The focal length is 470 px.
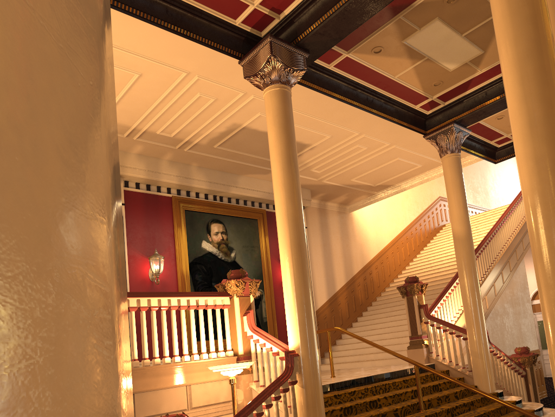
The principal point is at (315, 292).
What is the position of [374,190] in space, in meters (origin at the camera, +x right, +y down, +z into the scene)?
(1.67, -2.88, 13.36)

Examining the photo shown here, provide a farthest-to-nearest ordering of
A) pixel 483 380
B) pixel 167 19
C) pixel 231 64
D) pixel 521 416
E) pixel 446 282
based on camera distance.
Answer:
1. pixel 446 282
2. pixel 483 380
3. pixel 521 416
4. pixel 231 64
5. pixel 167 19

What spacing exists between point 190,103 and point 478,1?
14.8ft

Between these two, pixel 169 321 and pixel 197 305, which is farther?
pixel 169 321

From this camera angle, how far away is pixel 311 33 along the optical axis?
5.82 metres

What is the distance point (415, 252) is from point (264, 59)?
463 inches

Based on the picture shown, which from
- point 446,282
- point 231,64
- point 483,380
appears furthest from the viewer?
point 446,282

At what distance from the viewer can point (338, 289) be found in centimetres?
1365

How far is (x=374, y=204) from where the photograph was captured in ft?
50.9

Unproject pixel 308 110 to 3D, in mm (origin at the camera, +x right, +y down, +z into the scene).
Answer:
(-162, -3267, 8468)

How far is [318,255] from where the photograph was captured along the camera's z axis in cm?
1333

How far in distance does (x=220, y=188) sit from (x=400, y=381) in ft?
19.5

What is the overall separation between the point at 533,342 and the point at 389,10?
10206 mm

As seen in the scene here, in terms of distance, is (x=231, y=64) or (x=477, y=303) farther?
(x=477, y=303)

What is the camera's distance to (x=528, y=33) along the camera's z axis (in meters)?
3.13

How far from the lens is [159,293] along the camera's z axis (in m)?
5.82

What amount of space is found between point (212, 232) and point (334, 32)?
580 centimetres

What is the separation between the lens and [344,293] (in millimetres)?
13777

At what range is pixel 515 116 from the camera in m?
3.19

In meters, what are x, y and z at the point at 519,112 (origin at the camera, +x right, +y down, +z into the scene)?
(1.36, -1.20, 3.16)

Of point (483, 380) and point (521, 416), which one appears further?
point (483, 380)

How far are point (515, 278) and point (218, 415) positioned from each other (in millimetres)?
9937

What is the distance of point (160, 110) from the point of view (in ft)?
25.9
